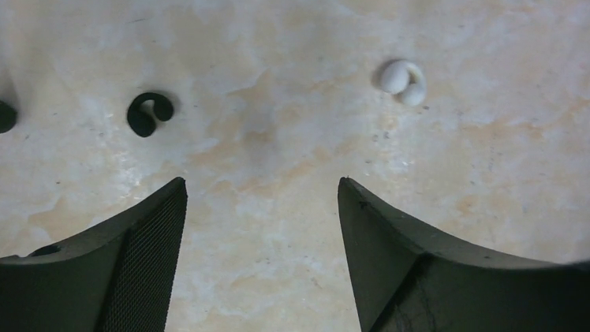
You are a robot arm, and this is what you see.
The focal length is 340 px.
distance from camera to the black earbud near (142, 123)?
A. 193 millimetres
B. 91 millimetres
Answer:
A
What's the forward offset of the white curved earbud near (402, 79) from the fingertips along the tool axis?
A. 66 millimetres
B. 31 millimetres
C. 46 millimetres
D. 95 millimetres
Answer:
A
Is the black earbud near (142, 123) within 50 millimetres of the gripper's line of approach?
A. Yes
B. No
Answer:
B
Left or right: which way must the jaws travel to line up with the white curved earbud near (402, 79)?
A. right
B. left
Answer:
A
